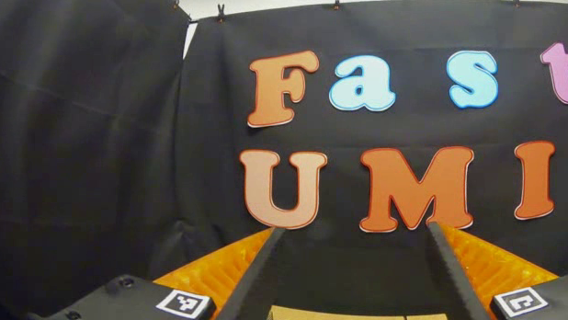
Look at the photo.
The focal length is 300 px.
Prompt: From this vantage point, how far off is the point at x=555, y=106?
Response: About 0.623 meters

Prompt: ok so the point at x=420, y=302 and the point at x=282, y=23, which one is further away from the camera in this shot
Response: The point at x=282, y=23

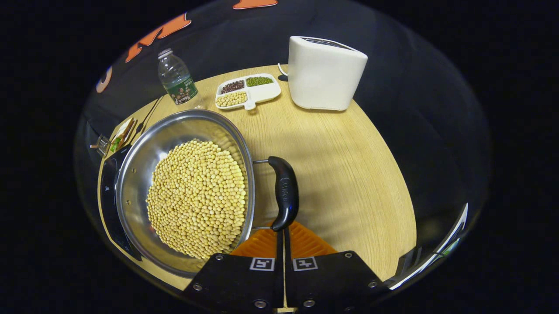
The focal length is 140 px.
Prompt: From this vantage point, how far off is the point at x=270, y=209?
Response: About 0.192 meters

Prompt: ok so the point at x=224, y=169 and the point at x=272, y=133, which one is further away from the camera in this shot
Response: The point at x=272, y=133

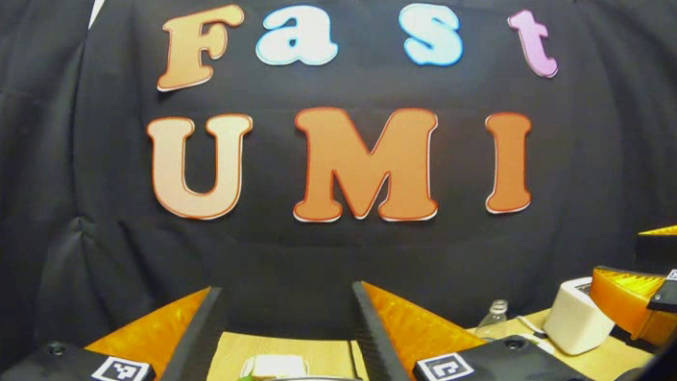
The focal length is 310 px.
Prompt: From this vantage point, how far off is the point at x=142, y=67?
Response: About 0.668 meters

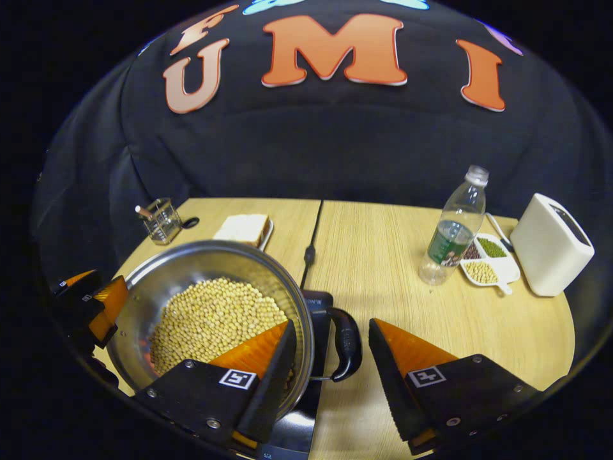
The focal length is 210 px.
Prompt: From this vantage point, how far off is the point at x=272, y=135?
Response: About 0.559 meters

